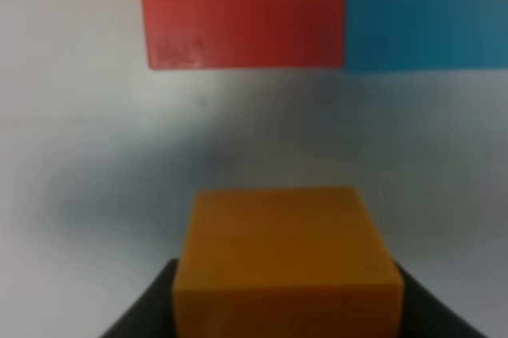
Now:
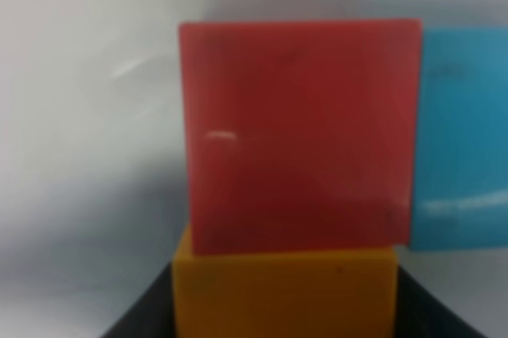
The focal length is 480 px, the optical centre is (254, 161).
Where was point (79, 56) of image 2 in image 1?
out of view
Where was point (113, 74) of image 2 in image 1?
out of view
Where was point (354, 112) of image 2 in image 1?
out of view
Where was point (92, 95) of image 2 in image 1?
out of view
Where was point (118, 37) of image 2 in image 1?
out of view
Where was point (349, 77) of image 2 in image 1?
out of view
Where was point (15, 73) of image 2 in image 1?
out of view
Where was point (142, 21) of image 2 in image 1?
out of view
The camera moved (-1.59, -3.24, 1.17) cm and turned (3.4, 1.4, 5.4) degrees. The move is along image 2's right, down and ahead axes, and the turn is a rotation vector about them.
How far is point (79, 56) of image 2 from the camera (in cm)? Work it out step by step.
Same point in image 1: out of view, so can't triangulate
Estimated depth ≈ 11.9 cm
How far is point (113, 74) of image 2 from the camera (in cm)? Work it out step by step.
Same point in image 1: out of view, so can't triangulate
Estimated depth ≈ 12.0 cm
